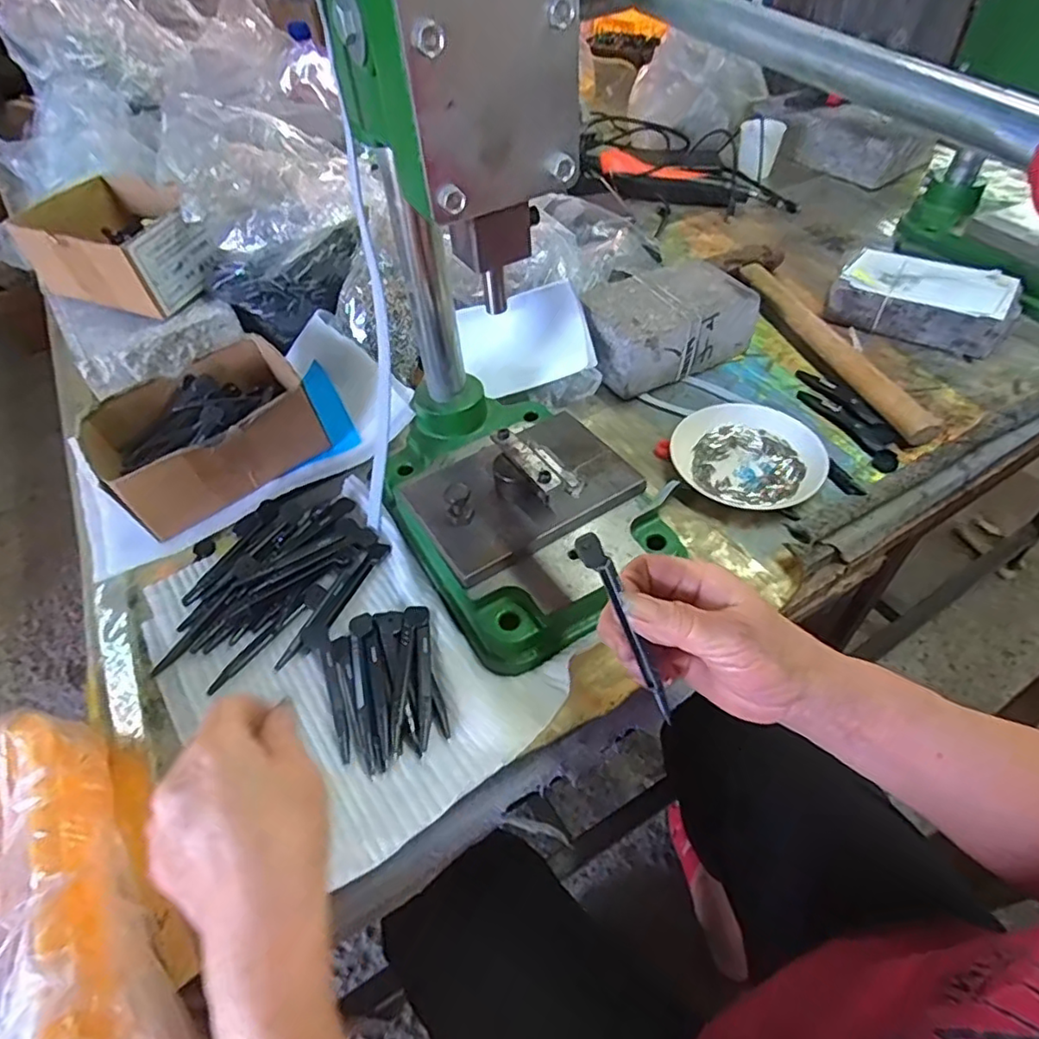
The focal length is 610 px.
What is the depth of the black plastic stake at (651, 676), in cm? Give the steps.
Edge pixels: (577, 537), (670, 711)
Physical size ≈ 9.8 cm
Apparent size = √((670 - 577)² + (711 - 537)²) = 197 px
Distance from the camera = focal length · physical size / apparent size = 610 · 9.8 / 197 = 30.3 cm
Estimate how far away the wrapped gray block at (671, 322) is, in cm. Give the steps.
Edge pixels: (595, 348), (760, 298)
Physical size ≈ 16.9 cm
Apparent size = √((760 - 595)² + (348 - 298)²) = 172 px
Distance from the camera = focal length · physical size / apparent size = 610 · 16.9 / 172 = 59.9 cm
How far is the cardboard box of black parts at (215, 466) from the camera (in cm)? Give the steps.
Edge pixels: (103, 487), (304, 387)
Physical size ≈ 19.2 cm
Apparent size = √((304 - 103)² + (487 - 387)²) = 225 px
Distance from the camera = focal length · physical size / apparent size = 610 · 19.2 / 225 = 52.1 cm
